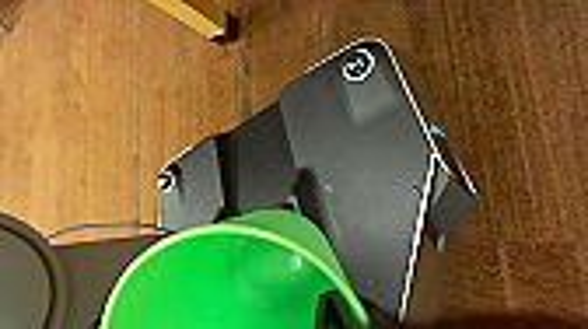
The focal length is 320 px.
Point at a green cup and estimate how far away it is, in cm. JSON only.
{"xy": [243, 271], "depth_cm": 17.8}
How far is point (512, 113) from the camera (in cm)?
65.2
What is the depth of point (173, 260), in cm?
14.5
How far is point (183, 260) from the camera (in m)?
0.15
